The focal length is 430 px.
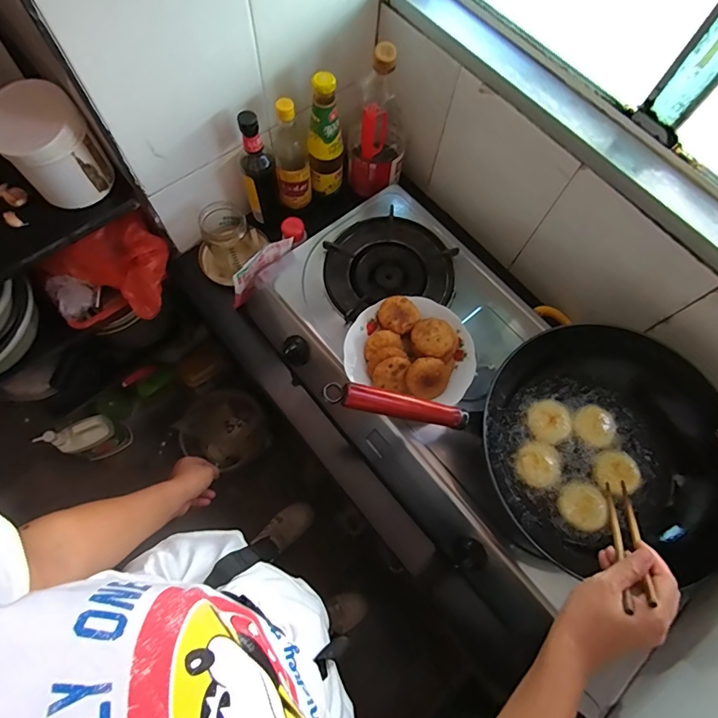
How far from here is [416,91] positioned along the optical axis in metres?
0.73

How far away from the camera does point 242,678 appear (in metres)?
0.25

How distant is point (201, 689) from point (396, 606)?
3.618 ft

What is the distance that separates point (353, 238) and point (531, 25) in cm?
47.9

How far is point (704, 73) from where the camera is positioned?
0.51 meters

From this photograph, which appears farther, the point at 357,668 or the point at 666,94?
the point at 357,668

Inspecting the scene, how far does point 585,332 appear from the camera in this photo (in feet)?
1.93

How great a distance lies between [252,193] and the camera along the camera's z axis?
2.585 ft

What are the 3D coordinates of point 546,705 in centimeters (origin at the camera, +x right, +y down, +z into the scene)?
(15.5, 28.6, 35.3)

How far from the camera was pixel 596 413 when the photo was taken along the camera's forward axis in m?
0.63

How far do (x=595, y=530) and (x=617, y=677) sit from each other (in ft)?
0.55

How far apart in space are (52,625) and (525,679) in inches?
15.15

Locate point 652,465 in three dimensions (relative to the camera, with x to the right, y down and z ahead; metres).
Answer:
(0.420, 0.153, 0.613)

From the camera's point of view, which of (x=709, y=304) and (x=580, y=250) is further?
(x=580, y=250)

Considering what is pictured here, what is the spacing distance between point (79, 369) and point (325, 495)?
0.73 m

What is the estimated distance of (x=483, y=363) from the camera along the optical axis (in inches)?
27.28

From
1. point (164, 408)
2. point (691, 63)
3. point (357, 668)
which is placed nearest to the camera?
point (691, 63)

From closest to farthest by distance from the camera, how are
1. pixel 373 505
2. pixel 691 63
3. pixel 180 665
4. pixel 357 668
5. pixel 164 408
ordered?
pixel 180 665, pixel 691 63, pixel 373 505, pixel 357 668, pixel 164 408

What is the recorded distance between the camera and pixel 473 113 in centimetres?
73.4

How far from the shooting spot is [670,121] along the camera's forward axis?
0.56 metres

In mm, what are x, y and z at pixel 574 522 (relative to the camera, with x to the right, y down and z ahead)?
(291, 221, 578)

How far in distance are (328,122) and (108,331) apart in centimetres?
66.5

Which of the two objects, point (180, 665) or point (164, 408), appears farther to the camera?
point (164, 408)
